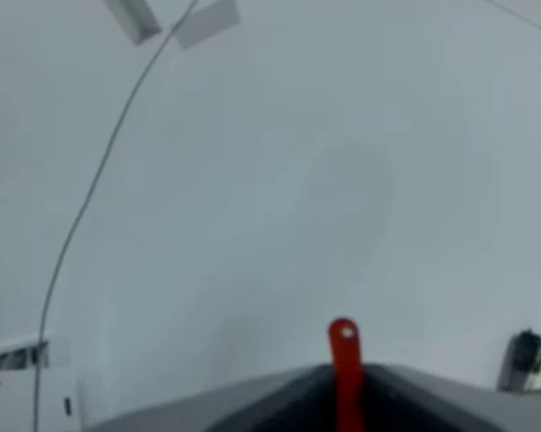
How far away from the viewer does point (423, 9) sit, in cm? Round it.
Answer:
63cm
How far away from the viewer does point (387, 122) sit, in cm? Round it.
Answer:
57cm
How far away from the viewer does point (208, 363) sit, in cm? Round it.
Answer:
54cm
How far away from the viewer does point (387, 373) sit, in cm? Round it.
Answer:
8cm
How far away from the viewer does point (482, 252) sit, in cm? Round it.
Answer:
48cm
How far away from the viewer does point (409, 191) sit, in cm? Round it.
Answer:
54cm
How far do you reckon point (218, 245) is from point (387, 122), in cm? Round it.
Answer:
50cm
